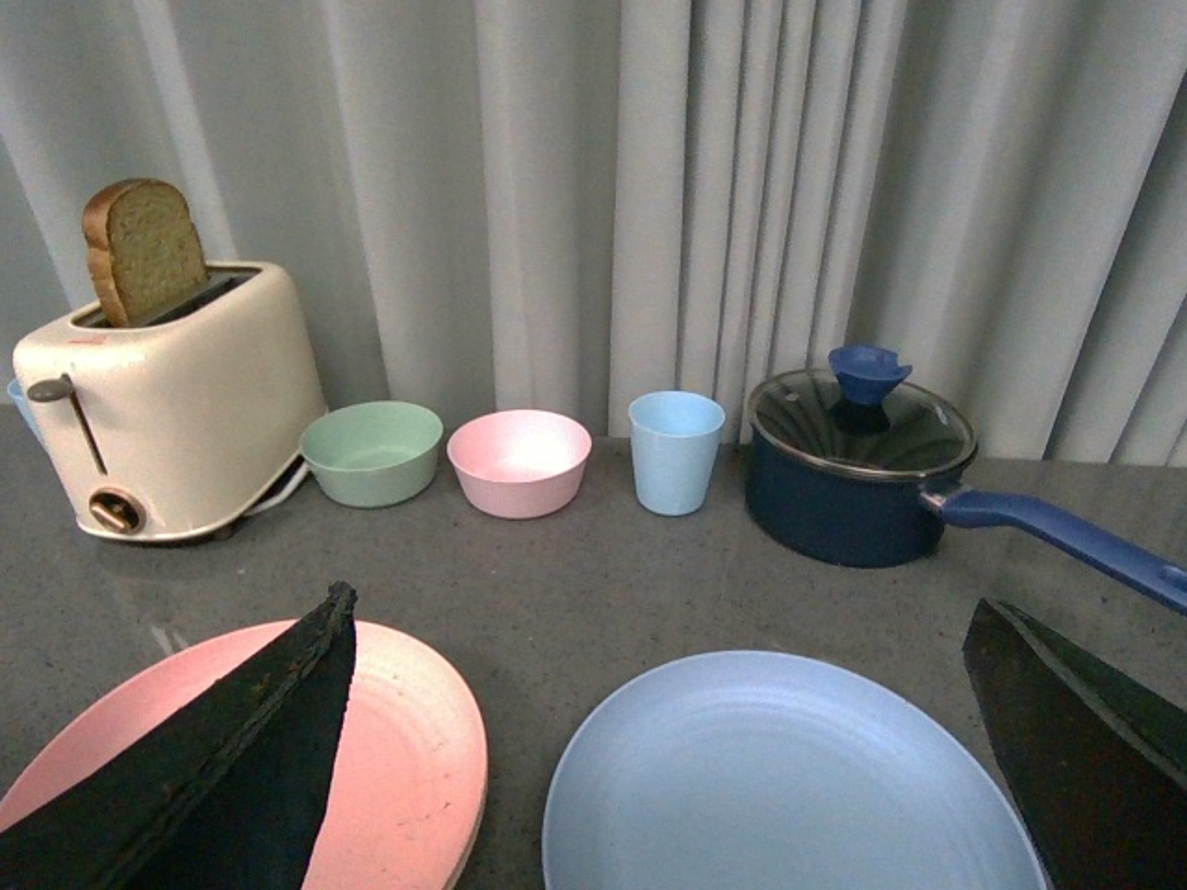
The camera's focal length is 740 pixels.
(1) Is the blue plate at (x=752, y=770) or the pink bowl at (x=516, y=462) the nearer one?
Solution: Pretty sure it's the blue plate.
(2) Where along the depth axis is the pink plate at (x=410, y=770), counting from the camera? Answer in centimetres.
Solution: Somewhere near 37.8 centimetres.
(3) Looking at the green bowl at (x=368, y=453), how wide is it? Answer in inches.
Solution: About 4.3 inches, judging by the image.
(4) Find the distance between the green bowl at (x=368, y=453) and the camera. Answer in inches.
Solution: 25.9 inches.
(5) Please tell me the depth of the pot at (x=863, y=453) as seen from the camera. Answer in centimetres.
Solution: The pot at (x=863, y=453) sits about 52.2 centimetres away.
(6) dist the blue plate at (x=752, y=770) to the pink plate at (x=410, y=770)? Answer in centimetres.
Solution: Approximately 17.8 centimetres.
